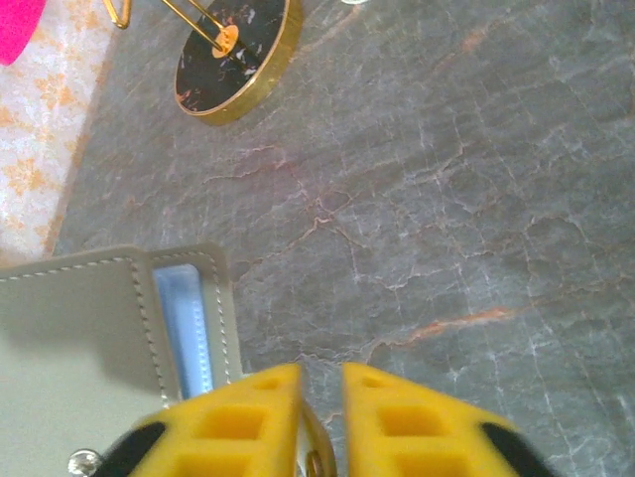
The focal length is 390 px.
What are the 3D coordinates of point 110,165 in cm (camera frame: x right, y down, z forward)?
(-26.8, -8.9, 48.9)

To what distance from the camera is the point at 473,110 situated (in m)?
0.227

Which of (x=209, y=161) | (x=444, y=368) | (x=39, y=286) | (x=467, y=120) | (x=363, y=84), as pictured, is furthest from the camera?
(x=209, y=161)

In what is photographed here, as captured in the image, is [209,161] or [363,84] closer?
[363,84]

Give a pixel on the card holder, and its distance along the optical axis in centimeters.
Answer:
(89, 338), 9.2 centimeters

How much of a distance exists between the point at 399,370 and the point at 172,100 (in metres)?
0.386

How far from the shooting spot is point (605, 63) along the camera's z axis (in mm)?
193

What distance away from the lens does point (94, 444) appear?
3.69 inches

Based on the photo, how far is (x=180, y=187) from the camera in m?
0.384

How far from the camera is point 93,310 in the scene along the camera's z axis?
0.091 m

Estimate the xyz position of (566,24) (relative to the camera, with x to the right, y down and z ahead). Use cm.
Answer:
(13.3, -11.5, 20.9)

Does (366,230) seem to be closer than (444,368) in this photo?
No

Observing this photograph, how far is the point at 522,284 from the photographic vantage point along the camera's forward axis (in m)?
0.189

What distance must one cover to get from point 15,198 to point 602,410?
27.90 inches

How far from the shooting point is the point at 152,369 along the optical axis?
0.092 m

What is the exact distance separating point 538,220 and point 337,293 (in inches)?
4.75

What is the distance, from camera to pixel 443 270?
0.213m

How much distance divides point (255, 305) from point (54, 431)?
19.2cm
